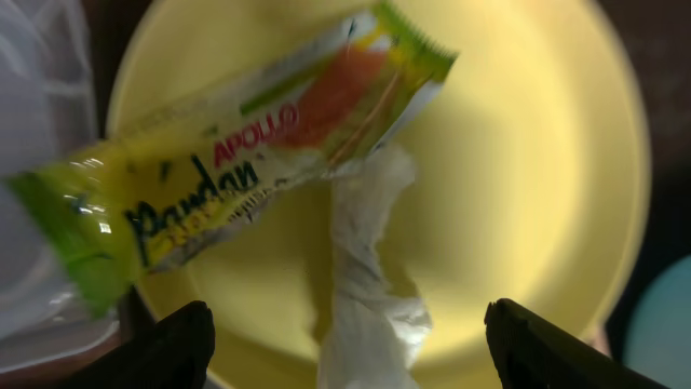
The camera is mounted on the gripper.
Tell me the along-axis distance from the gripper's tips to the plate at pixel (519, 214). It's 51 millimeters.
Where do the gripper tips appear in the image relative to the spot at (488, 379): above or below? In the image, the gripper tips are above the spot at (488, 379).
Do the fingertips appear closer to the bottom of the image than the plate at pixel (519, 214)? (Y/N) Y.
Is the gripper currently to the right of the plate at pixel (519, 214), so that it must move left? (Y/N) N.
